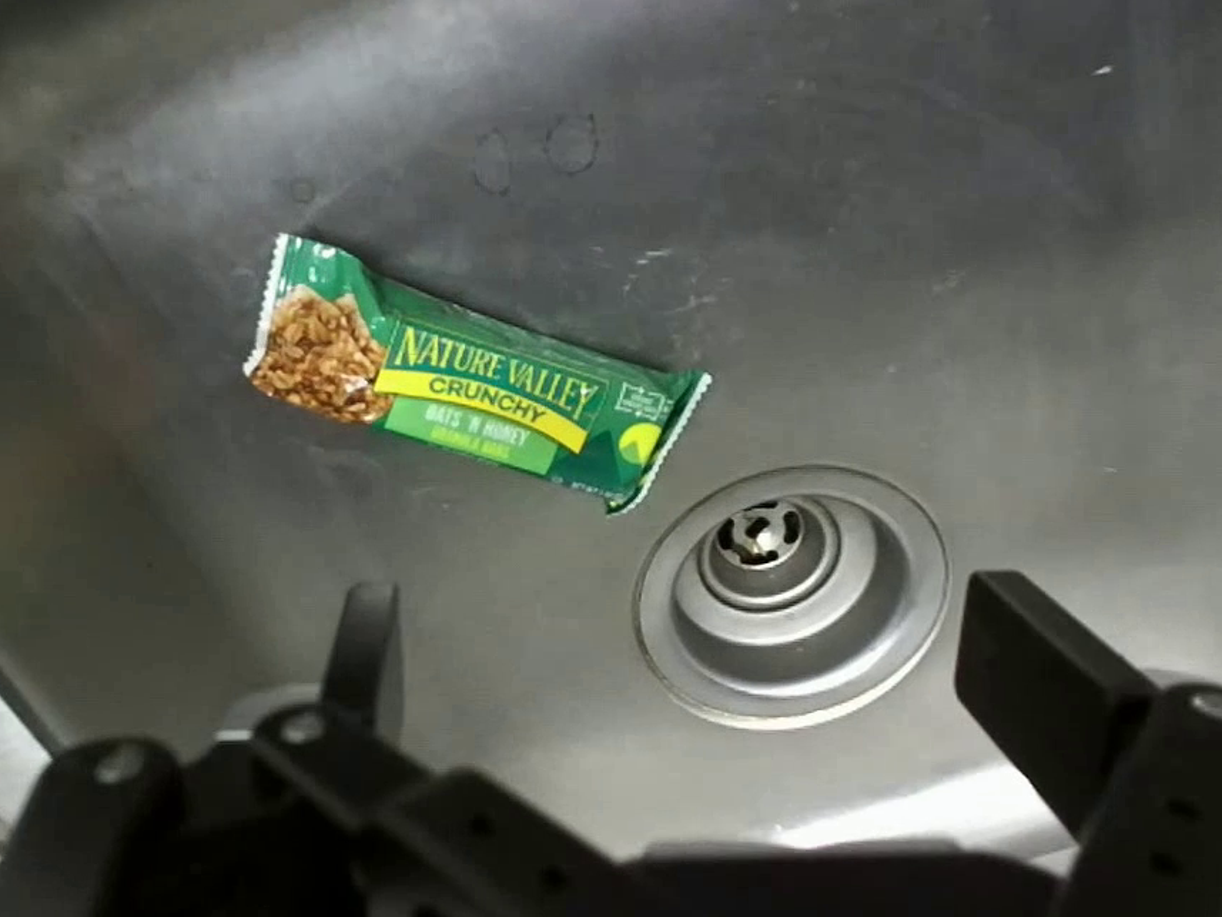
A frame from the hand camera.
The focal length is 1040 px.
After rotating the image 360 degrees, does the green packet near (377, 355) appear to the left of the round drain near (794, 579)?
Yes.
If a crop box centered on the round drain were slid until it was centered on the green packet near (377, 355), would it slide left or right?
Left.
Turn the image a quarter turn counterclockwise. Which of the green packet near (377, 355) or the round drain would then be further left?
The green packet.
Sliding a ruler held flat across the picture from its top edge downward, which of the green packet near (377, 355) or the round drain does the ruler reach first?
The green packet.
